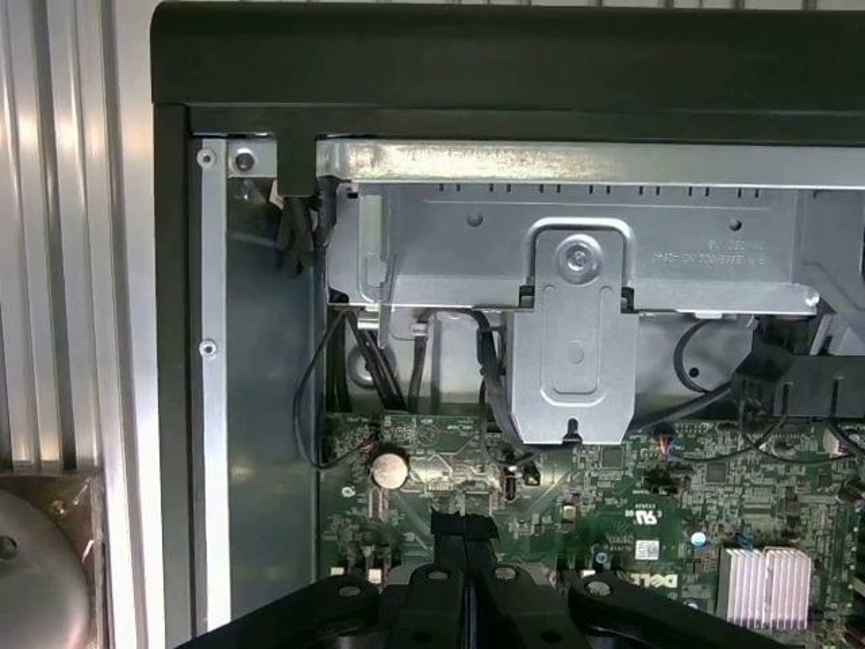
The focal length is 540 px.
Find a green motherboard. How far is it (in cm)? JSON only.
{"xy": [644, 514], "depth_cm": 29.9}
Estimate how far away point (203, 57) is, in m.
0.135
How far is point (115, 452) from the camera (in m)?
0.327
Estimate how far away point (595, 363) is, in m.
0.210
